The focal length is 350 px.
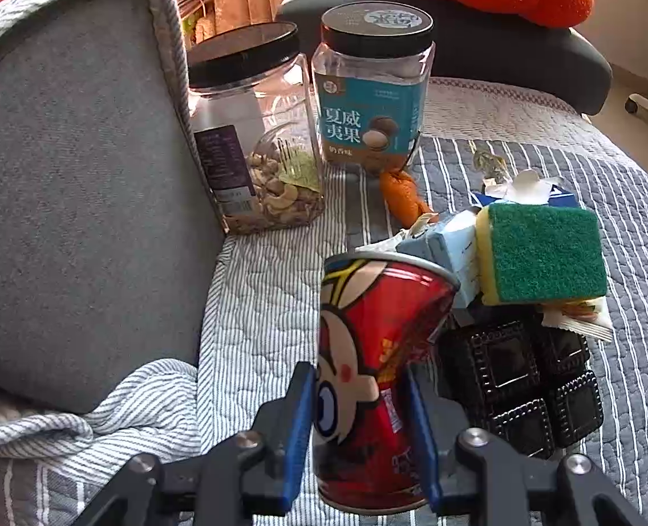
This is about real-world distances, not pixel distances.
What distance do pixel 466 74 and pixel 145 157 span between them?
465 millimetres

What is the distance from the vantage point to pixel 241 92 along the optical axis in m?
0.214

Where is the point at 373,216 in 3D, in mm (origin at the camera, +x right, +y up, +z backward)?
(45, 43, -319)

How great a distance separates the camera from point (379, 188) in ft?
1.104

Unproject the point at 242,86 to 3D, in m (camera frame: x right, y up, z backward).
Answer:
(-0.056, 0.118, -0.210)

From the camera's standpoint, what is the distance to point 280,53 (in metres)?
0.203

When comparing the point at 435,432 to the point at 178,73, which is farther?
the point at 178,73

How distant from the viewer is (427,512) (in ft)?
0.615

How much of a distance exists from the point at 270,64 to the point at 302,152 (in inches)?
3.21

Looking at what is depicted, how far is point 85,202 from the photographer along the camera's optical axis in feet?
0.410

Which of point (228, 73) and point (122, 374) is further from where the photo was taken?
point (228, 73)

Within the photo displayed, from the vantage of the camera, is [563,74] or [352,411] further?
[563,74]

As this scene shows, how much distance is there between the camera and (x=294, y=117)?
0.243m

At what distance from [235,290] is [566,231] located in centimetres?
24.9

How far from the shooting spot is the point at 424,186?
332 millimetres

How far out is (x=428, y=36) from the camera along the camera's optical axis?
22.5cm

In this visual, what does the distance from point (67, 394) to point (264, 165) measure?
0.683ft
